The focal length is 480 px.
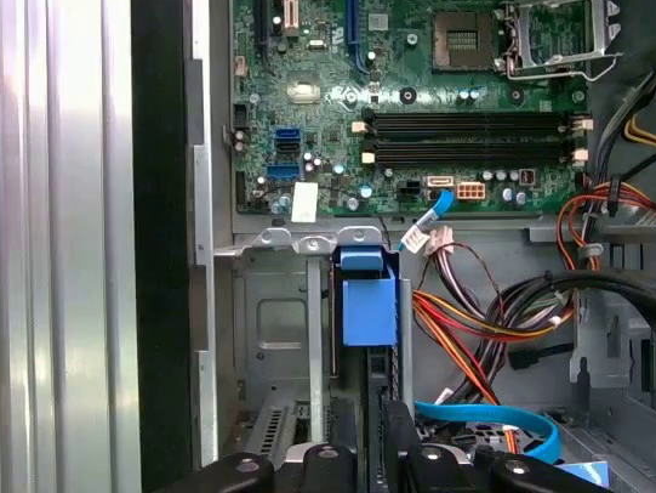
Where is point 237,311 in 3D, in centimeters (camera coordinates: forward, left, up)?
(34.5, 6.5, -4.6)

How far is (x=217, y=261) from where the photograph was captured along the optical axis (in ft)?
0.62

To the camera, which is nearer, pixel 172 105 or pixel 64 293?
pixel 172 105

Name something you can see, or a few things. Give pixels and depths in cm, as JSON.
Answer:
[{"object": "disk", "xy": [369, 304], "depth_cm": 19.0}]

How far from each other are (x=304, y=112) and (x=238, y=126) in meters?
0.05

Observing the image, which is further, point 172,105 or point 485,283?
point 485,283

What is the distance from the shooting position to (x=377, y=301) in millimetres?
190

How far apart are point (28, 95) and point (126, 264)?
5.51 inches

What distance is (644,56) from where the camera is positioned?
284 mm

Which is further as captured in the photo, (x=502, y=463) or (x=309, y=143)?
(x=309, y=143)

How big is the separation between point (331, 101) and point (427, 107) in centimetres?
6.6

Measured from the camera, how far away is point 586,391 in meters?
0.34

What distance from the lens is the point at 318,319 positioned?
19.4 cm

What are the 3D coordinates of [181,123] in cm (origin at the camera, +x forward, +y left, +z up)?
(17.2, 5.3, 4.4)

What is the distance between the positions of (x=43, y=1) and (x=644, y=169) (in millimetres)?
448

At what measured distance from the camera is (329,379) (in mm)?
195

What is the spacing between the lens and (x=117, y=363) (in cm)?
35.1

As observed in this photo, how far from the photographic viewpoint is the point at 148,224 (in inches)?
6.81
